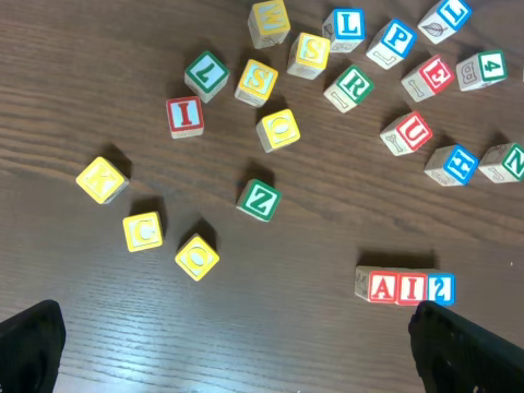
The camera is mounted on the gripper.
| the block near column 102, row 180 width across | 3.4 centimetres |
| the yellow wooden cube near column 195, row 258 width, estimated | 3.1 centimetres |
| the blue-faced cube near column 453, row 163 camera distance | 34.9 centimetres |
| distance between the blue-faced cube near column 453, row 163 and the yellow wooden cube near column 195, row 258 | 26.8 centimetres |
